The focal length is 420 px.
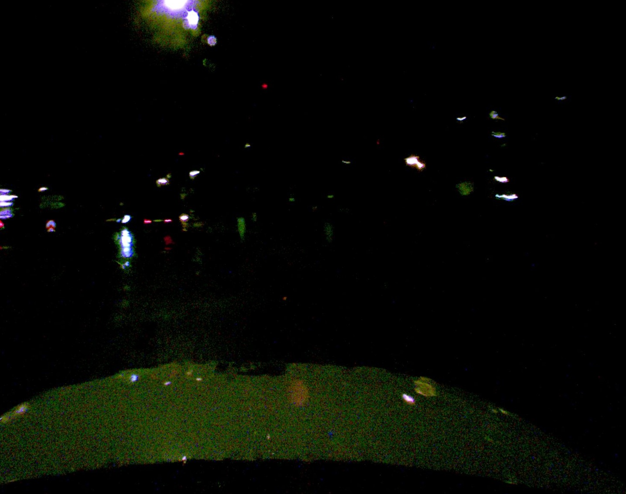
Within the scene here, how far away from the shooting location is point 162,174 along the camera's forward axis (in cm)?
2578

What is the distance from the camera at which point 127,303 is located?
6669 mm

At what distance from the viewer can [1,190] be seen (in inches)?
1133

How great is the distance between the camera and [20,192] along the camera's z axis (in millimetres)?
24814
